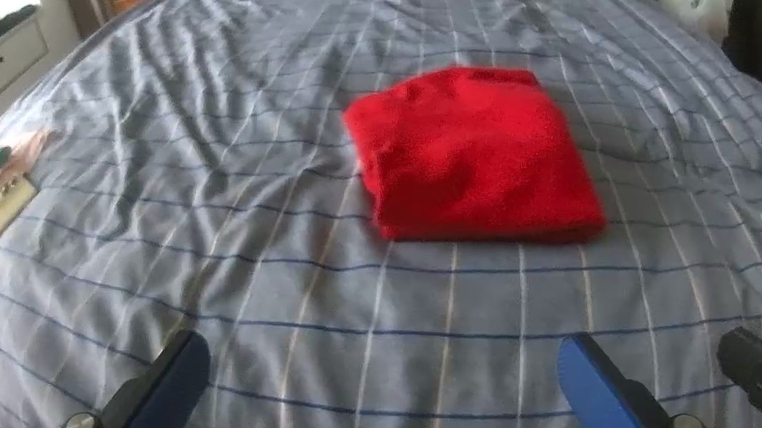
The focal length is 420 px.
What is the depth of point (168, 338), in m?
0.26
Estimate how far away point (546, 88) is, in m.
0.44
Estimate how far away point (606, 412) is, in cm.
7.4
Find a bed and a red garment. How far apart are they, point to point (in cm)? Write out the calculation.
Bed: pixel (264, 147), depth ≈ 39.7 cm
Red garment: pixel (474, 157), depth ≈ 30.8 cm
Difference in the image plane ≈ 18.6 cm
Depth difference = 39.7 - 30.8 = 8.9 cm
Distance = √(difference in the image plane² + depth difference²) = √(18.6² + 8.9²) = 20.6 cm
